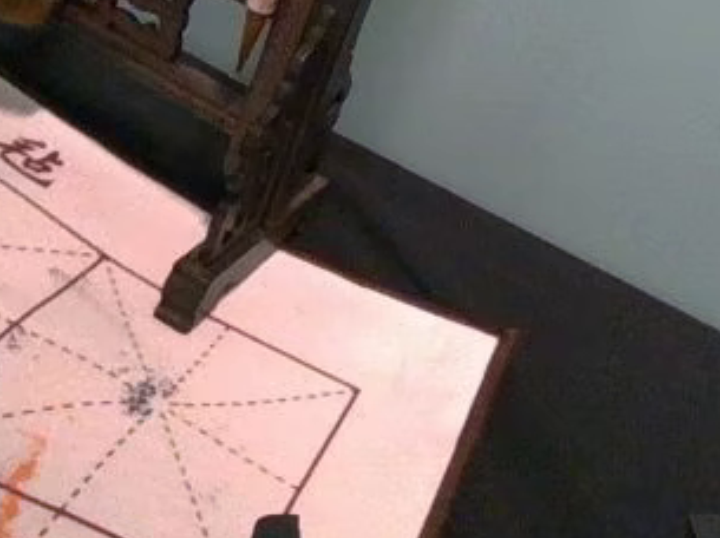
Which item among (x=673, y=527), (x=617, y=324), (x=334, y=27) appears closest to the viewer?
(x=334, y=27)

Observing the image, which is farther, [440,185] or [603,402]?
[440,185]

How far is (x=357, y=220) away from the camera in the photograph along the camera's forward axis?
40.4cm

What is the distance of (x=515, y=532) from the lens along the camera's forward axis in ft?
0.975

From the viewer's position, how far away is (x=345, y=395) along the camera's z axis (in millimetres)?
321

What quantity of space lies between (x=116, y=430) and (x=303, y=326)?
0.278ft

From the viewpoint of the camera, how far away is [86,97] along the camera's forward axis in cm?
40.0

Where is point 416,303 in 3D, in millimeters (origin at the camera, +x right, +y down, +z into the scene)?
(23, 13, 367)

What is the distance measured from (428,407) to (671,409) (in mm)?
117

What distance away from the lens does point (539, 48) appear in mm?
413

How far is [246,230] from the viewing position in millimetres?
329

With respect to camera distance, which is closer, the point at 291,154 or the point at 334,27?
the point at 334,27

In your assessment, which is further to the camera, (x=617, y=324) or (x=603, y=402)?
(x=617, y=324)

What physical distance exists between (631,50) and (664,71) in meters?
0.018

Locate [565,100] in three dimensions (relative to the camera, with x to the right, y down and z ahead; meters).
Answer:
(0.095, -0.078, 0.420)

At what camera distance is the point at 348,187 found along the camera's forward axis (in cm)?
42.3

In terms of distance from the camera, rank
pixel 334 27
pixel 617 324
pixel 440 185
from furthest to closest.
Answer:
pixel 440 185
pixel 617 324
pixel 334 27

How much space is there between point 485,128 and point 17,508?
272 mm

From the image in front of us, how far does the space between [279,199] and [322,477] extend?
0.104 m

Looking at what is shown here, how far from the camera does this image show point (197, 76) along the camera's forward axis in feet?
1.099

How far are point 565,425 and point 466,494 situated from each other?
2.46 inches

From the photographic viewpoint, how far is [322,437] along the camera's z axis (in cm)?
30.3

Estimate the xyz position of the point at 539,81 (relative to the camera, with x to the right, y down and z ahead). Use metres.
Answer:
(0.083, -0.086, 0.420)
